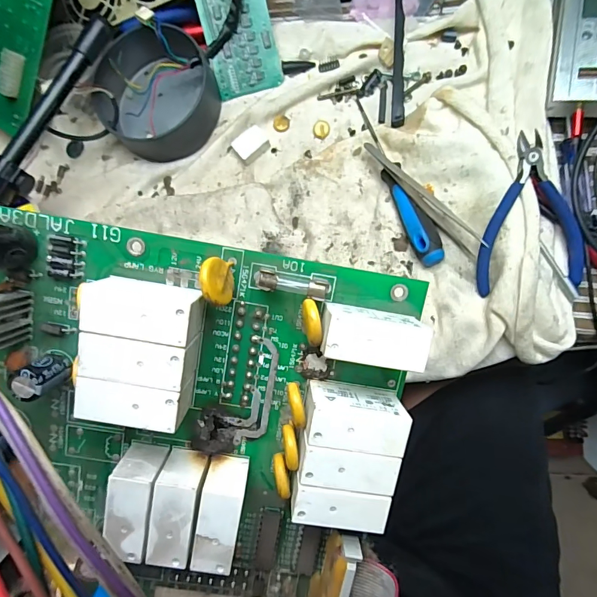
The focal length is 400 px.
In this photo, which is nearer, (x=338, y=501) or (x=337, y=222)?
(x=338, y=501)

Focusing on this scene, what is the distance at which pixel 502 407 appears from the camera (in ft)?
1.18

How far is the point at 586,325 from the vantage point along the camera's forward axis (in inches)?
12.83

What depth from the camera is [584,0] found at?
324 mm

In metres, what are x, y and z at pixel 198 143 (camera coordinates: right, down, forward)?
(-0.095, -0.145, 0.389)

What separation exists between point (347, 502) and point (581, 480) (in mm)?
1039

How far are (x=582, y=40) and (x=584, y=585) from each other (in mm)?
1051

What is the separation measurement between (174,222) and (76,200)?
10.6 centimetres

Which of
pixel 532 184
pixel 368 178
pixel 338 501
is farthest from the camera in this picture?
pixel 368 178

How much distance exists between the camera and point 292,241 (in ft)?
1.15

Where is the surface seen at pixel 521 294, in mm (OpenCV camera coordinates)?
(164, -2, 300)

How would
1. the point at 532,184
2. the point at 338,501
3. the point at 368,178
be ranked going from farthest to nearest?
the point at 368,178, the point at 532,184, the point at 338,501

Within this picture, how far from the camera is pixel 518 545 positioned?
0.34 meters

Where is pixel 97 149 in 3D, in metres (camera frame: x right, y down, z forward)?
(-0.199, -0.145, 0.404)

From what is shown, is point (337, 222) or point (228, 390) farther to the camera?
point (337, 222)

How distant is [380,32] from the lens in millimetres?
367

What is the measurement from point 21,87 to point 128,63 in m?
0.10

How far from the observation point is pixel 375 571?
0.13 meters

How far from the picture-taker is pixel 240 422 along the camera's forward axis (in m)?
0.14

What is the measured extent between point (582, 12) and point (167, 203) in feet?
1.19

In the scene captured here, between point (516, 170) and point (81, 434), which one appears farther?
point (516, 170)

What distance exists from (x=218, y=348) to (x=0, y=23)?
41.3 cm

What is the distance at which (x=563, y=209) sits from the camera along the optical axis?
31.3cm
